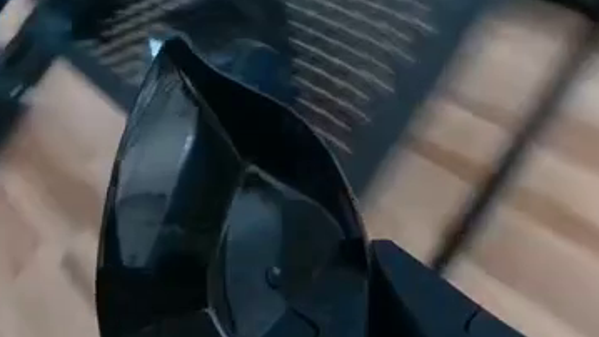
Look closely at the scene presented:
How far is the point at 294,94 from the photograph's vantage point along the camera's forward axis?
0.257 m

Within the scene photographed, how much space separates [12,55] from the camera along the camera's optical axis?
672 millimetres

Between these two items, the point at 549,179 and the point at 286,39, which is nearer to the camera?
the point at 286,39

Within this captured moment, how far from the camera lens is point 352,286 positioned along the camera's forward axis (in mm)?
81

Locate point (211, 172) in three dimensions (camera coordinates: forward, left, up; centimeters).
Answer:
(13.3, 2.1, -0.1)

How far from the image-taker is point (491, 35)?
386 millimetres

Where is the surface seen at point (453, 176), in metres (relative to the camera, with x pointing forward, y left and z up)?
(0.365, -0.105, -0.005)

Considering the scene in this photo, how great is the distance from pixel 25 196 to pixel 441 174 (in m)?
0.450

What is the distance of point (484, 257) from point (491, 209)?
0.104 ft

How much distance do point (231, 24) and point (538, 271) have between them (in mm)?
227

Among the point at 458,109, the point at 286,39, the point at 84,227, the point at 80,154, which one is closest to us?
the point at 286,39

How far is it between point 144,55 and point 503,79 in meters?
0.238

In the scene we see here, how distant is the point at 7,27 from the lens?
73.0 centimetres

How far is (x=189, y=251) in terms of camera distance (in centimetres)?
13.3

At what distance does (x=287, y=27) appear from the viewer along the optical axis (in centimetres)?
26.4

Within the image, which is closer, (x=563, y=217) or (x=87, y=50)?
(x=563, y=217)

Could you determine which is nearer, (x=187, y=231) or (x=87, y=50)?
(x=187, y=231)

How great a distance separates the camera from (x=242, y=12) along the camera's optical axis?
26.2cm

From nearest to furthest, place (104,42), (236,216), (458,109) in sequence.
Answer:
1. (236,216)
2. (104,42)
3. (458,109)

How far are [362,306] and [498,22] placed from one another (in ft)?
1.188

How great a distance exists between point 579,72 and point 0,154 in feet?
2.003

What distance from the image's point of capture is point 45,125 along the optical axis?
0.617m

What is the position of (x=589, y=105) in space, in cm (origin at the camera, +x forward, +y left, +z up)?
(33.6, -18.5, 4.0)
